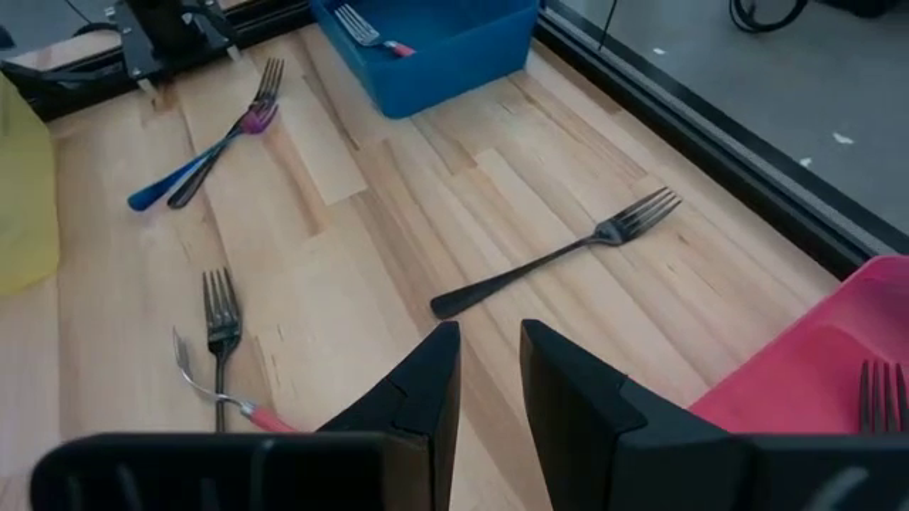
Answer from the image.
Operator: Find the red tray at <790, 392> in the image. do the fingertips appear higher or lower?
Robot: The fingertips are higher in the image.
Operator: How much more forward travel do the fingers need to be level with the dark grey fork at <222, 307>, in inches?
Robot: About 8.8 inches.
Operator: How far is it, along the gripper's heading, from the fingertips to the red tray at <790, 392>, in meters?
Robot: Around 0.139 meters forward.
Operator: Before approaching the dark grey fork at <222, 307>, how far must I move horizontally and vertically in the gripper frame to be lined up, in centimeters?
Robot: Shift 18.9 centimeters to the left and 10.4 centimeters down.
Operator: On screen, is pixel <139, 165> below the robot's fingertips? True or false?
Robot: False.
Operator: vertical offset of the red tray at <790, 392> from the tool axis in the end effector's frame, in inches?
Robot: The gripper's vertical error to the red tray at <790, 392>, expressed in its own frame, is 4.7 inches down.
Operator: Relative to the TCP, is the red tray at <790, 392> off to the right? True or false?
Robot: true
